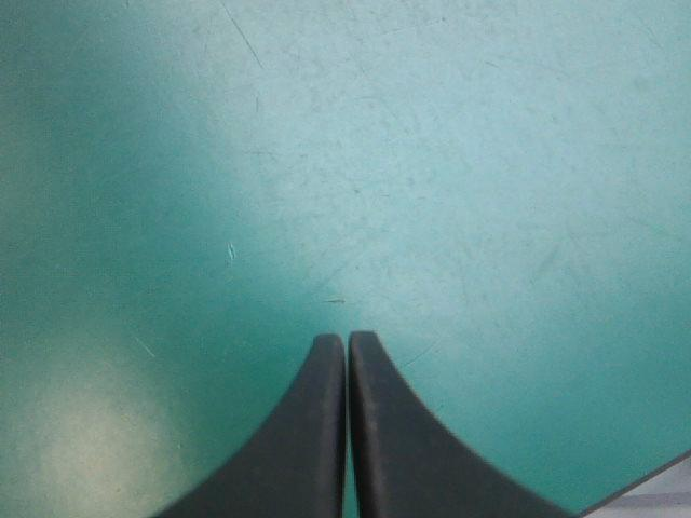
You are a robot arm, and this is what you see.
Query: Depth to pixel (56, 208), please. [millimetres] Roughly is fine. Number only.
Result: 240
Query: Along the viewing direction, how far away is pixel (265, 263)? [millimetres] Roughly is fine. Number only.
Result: 241
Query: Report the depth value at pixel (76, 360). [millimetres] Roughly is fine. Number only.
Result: 232
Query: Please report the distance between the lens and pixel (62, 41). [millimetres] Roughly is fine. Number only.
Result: 251
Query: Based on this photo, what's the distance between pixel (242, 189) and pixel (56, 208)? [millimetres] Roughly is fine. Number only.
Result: 82
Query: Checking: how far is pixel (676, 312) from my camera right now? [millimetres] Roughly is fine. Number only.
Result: 247
